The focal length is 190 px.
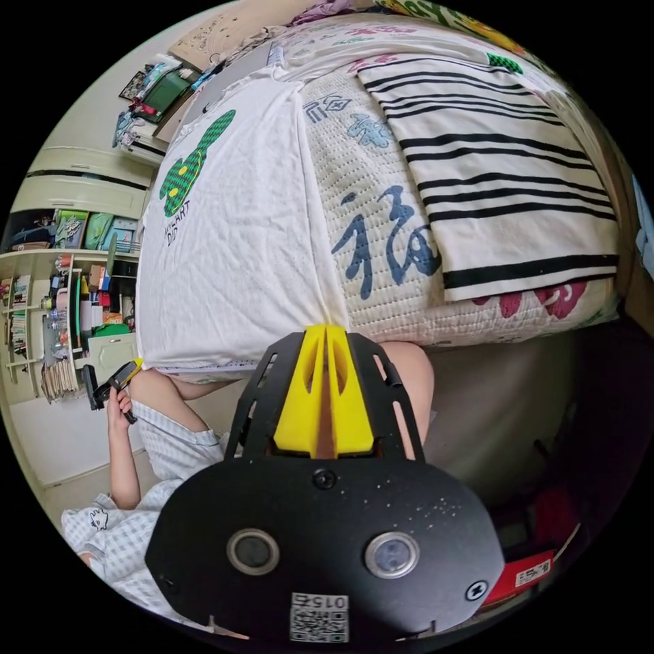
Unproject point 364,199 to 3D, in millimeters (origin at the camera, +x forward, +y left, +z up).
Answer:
(163, -36, 131)

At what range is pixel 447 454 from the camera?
0.628 metres

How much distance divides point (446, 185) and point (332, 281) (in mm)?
147

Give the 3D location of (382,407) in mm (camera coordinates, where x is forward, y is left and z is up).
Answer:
(70, -21, -30)

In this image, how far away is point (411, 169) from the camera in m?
0.141

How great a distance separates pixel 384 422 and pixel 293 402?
3.6 centimetres

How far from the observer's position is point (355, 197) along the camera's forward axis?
0.548 ft

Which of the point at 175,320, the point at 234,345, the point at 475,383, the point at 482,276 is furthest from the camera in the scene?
the point at 475,383

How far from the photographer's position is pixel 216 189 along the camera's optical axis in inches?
9.23

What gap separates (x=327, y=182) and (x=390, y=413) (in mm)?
226

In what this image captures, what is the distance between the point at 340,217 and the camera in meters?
0.178

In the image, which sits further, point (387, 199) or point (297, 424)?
point (387, 199)

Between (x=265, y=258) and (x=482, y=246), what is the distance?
0.217m

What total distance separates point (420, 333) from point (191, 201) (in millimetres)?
452

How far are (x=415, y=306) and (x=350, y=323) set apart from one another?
0.065 m

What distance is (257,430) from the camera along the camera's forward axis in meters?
0.061

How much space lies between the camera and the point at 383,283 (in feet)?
0.548

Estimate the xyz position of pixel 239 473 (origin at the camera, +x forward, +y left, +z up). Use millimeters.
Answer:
(44, 26, -42)

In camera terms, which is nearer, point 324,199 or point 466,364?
point 324,199

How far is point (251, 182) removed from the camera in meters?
0.204

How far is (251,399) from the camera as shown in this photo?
2.88 inches

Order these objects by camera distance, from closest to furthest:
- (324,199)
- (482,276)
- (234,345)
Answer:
(482,276) < (324,199) < (234,345)
